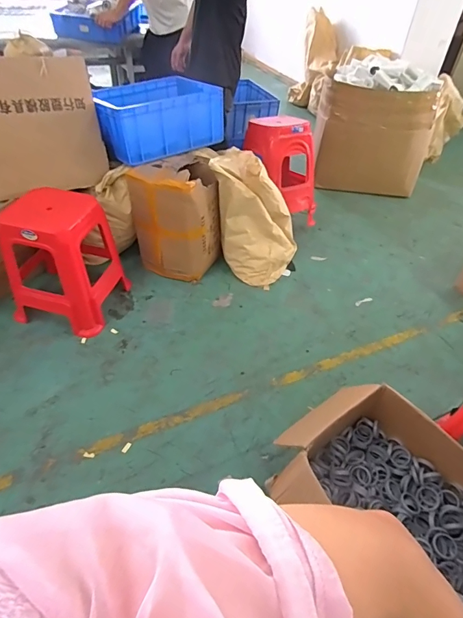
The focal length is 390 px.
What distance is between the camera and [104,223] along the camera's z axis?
62.03 inches

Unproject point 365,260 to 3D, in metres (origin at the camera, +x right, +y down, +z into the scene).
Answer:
(0.724, -0.262, 2.078)

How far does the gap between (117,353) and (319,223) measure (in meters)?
1.434

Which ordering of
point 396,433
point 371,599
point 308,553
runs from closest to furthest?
point 308,553 → point 371,599 → point 396,433

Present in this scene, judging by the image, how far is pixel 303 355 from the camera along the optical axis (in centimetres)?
160.6

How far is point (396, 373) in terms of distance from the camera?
1.564 metres

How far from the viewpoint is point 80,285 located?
1.497 metres

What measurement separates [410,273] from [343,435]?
113.5 cm

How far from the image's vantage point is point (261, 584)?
0.562ft

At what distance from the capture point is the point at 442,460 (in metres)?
1.094

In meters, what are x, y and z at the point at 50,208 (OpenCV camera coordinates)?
(-0.672, -0.373, 1.442)

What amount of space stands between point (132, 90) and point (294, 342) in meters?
1.407

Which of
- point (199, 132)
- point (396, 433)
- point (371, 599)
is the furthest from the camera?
point (199, 132)

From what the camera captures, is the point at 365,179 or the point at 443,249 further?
the point at 365,179

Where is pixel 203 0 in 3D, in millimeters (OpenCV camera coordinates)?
(-124, -1372, 1721)

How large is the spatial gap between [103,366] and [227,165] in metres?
0.993

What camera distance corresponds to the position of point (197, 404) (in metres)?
1.435

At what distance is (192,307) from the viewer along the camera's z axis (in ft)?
5.845

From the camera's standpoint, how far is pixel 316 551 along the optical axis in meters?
0.203

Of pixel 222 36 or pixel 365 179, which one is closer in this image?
pixel 222 36

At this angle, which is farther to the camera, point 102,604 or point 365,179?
point 365,179

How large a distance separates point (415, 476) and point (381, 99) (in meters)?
2.017

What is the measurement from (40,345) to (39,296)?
21.0 centimetres
